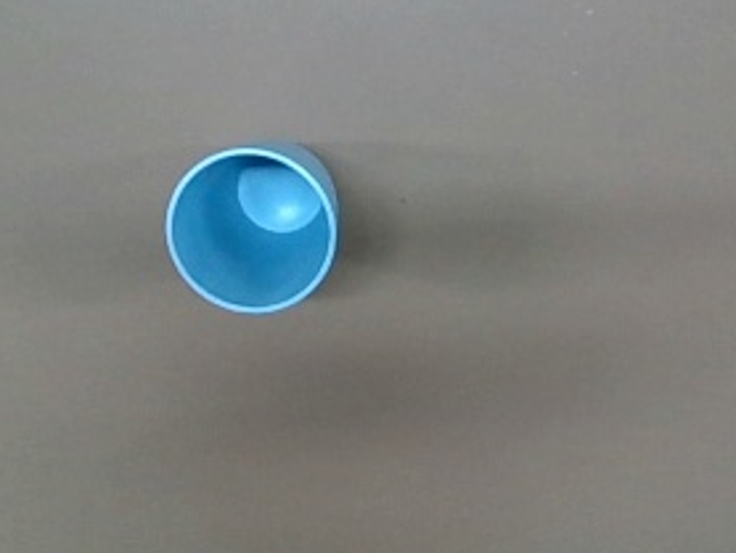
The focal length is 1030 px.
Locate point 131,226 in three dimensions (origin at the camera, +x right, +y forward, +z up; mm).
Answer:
(-133, 592, 29)

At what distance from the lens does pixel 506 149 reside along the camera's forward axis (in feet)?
1.86

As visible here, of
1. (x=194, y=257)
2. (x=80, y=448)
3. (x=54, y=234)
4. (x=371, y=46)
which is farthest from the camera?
(x=80, y=448)

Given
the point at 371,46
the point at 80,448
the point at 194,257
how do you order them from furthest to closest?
the point at 80,448, the point at 371,46, the point at 194,257

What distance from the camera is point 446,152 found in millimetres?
570

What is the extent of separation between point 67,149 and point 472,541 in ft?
1.10

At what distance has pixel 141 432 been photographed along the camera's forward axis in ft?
2.07

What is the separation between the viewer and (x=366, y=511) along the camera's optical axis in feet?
2.10

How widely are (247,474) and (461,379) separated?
0.14 meters

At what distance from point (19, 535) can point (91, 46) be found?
0.31 meters

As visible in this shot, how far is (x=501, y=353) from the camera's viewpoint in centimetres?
60.6

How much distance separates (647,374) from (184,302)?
276mm

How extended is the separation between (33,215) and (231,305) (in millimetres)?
155

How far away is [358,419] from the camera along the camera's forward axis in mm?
622

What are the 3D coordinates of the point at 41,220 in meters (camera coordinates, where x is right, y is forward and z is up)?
(-0.184, 0.593, 0.032)

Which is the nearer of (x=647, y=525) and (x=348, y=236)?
(x=348, y=236)

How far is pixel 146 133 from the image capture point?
0.57 metres

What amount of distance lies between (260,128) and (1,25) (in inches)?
5.84

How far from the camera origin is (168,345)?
613 mm

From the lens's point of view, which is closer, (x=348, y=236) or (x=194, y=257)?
(x=194, y=257)

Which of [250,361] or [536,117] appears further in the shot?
[250,361]

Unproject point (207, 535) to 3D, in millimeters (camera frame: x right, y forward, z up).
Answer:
(-97, 650, -159)

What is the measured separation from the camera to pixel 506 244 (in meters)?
0.58
